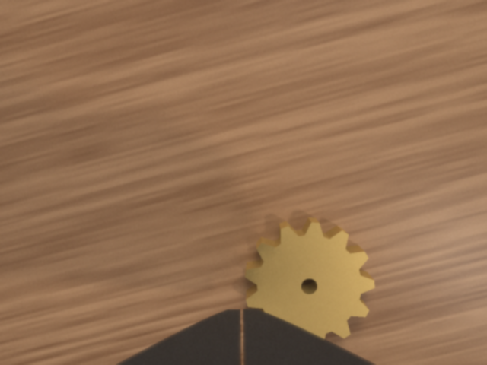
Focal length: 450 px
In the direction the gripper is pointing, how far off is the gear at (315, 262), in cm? About 1.7 centimeters.
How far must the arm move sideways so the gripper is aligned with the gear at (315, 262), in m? 0.026 meters right to line up with the gear at (315, 262).
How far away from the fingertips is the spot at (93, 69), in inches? 4.1 inches, roughly.
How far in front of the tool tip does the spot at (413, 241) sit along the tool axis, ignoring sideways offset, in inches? Approx. 1.0 inches.
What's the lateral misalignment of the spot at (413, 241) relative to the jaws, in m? 0.064 meters right, roughly.
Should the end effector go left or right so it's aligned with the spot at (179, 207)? Left, that's it.
